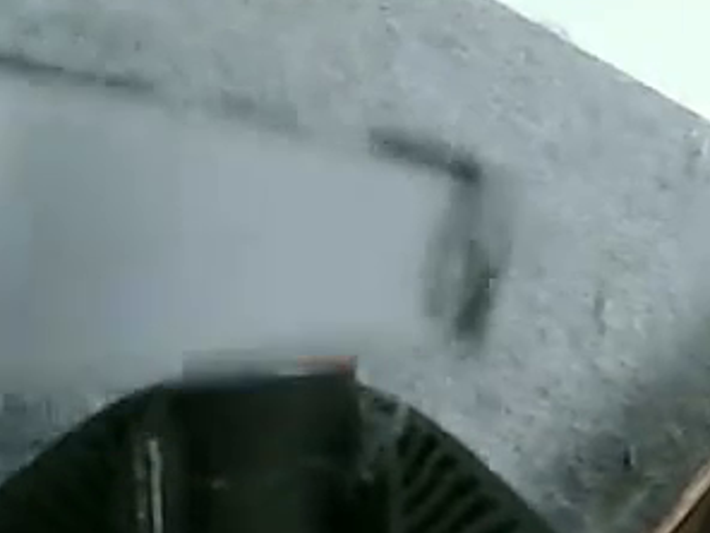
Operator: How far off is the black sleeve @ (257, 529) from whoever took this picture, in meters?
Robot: 0.117 m.
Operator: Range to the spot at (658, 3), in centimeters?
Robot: 45.2 cm.
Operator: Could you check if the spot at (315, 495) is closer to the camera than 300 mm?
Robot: Yep.
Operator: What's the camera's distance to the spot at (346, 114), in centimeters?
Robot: 38.1 cm.
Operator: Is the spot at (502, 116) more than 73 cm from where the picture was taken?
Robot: Nope.
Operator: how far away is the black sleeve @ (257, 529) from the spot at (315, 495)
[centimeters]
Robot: 0.7 cm.
